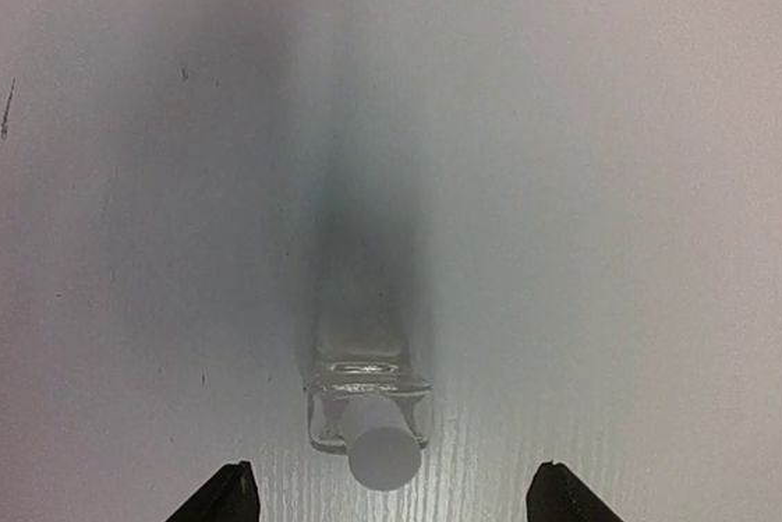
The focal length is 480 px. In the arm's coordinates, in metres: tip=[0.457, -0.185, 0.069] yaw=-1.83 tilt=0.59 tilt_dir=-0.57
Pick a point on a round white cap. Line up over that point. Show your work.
Round white cap: pixel (381, 444)
Spot straight below the gripper: (385, 459)
Gap right in the picture ≈ -0.001 m
Gap up in the picture ≈ 0.004 m
Picture right, in the arm's axes = (cos(yaw), sin(yaw)) = (cos(-1.83), sin(-1.83)) = (-0.256, -0.967)
Picture up, in the arm's axes = (-sin(yaw), cos(yaw)) = (0.967, -0.256)
Move = gap right × picture right + gap up × picture up = -0.001 × (-0.256, -0.967) + 0.004 × (0.967, -0.256) = (0.004, 0.000) m
New position = tip + move = (0.457, -0.185) + (0.004, 0.000) = (0.461, -0.185) m
Distance to move = √(0.004² + 0.000²) = 0.004 m
Lined up to begin with (within 0.02 m)? 0.004 < 0.02, so yes
